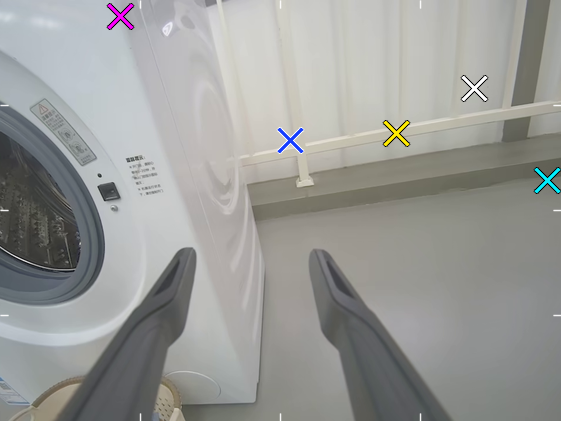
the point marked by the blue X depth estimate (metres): 1.29
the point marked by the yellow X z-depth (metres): 1.26
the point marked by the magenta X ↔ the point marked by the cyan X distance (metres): 1.40
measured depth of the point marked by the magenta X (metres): 0.25
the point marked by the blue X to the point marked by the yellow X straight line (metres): 0.43
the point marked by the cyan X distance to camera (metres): 1.12
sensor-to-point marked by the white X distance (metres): 1.22
